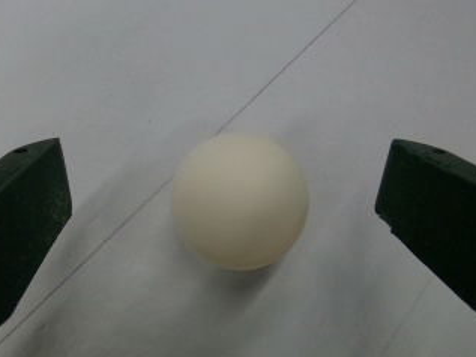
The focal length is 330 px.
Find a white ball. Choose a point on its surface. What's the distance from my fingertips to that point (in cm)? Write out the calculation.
Where the fingertips would meet: at (216, 165), depth ≈ 10.8 cm
White ball: at (241, 201), depth ≈ 8.1 cm
Ahead = object depth − fingertip depth = 8.1 − 10.8 = -2.7 cm
Right of the fingertips ≈ 0.5 cm
Down from the fingertips ≈ 1.0 cm
Distance = √(ahead² + right² + down²) = √((-2.7)² + 0.5² + 1.0²) = 2.9 cm
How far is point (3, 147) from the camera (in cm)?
11.2
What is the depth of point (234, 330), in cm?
10.3
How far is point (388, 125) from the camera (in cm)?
12.9
